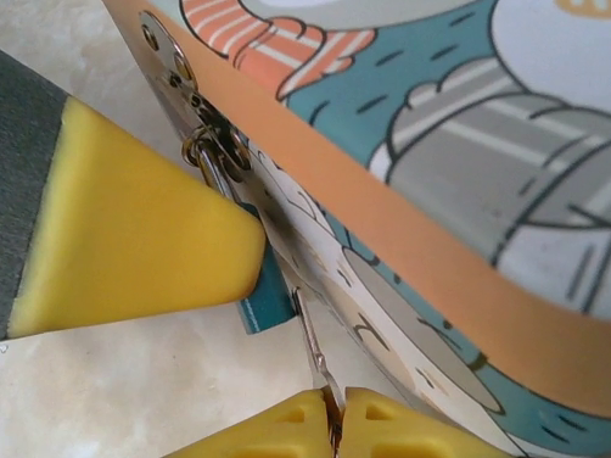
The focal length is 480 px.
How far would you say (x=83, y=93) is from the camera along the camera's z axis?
0.930ft

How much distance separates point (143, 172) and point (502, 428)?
0.213ft

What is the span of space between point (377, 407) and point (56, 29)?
1.234 ft

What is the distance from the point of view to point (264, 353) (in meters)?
0.146

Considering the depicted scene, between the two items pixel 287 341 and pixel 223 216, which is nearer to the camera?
pixel 223 216

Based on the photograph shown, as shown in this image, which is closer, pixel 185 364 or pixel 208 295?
pixel 208 295

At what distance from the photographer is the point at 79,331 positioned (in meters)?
0.183

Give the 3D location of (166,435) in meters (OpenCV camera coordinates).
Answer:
(-0.042, 0.062, 0.145)

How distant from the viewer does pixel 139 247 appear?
0.075 metres

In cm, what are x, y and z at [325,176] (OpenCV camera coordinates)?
(0.3, -0.7, 6.0)

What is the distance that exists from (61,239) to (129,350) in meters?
0.111

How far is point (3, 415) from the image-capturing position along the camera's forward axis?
0.176 meters

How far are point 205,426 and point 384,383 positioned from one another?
5.6 centimetres

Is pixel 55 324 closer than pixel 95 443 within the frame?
Yes

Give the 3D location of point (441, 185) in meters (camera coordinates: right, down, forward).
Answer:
(0.012, -0.004, 0.043)

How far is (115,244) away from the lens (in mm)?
73

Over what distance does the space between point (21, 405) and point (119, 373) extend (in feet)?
0.142

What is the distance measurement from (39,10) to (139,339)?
0.341 m

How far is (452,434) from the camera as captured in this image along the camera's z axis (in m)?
0.071

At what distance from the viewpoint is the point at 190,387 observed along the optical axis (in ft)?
0.495

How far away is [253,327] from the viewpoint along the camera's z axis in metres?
0.095
